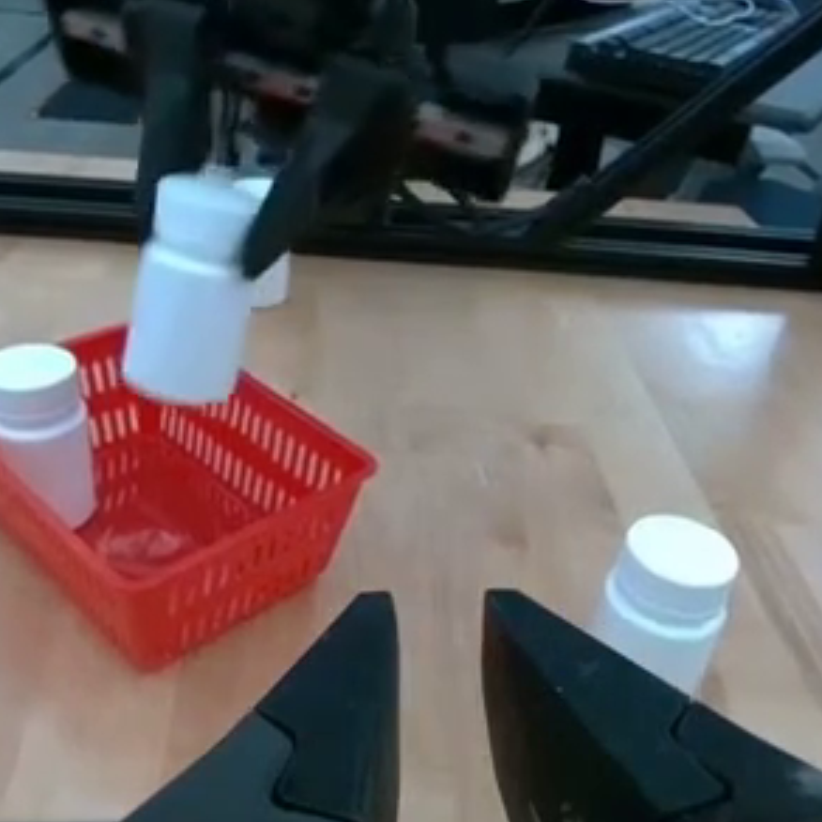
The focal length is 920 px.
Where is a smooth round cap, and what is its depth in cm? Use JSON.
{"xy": [206, 209], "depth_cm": 28.6}
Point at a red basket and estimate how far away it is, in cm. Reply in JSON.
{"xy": [232, 479], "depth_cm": 40.5}
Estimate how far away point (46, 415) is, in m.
0.347
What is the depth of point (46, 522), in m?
0.315
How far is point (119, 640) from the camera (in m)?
0.321
